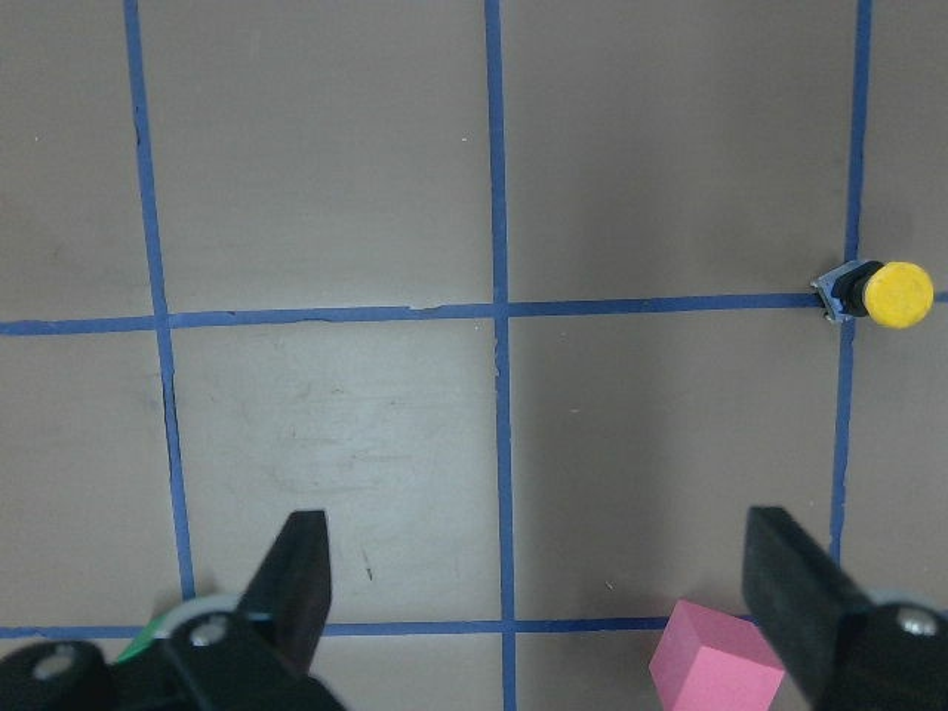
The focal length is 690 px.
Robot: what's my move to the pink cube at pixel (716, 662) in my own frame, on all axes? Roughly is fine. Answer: It's 13 cm to the right, 22 cm down and 26 cm forward.
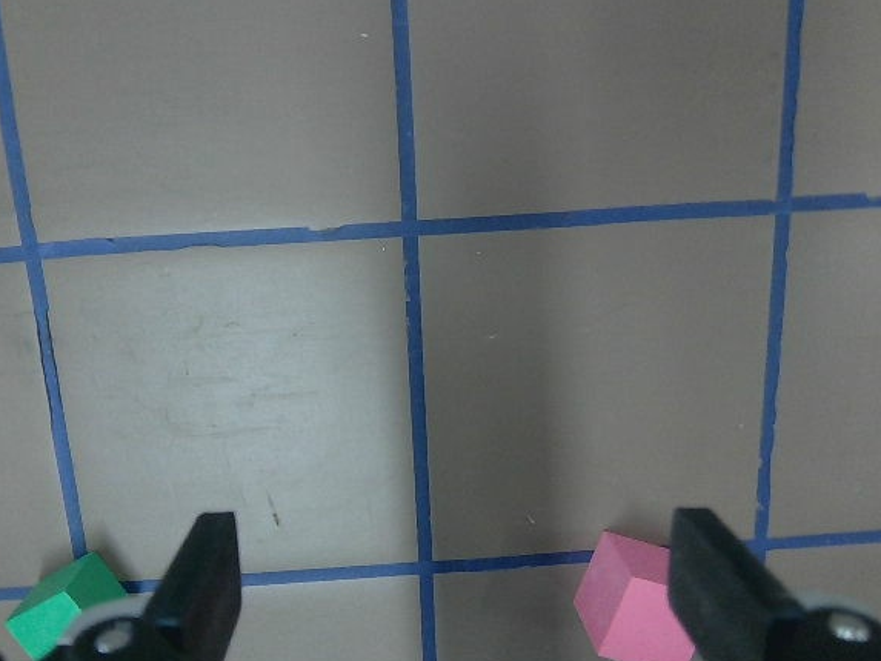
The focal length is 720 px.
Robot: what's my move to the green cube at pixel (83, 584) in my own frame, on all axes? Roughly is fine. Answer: It's 23 cm to the left, 18 cm down and 28 cm forward.
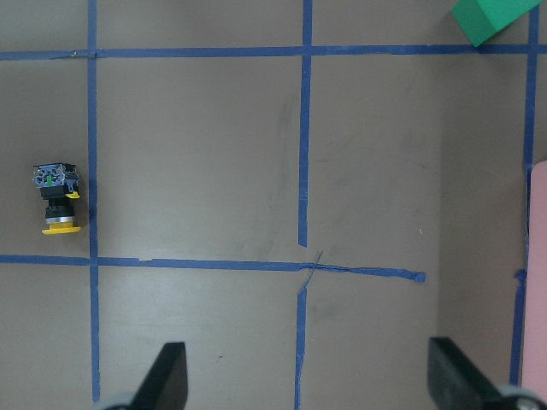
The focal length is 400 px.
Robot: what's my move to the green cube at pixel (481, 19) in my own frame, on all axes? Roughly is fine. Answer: It's 18 cm to the right, 21 cm up and 24 cm forward.
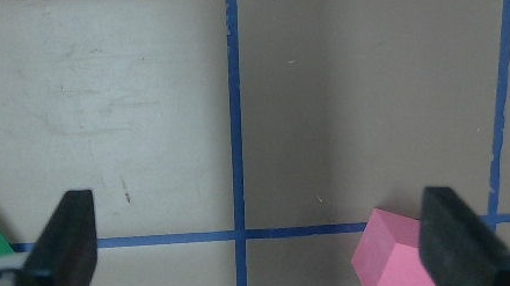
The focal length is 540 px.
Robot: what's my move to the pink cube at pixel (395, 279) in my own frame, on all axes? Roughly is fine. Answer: It's 13 cm to the right, 20 cm down and 27 cm forward.
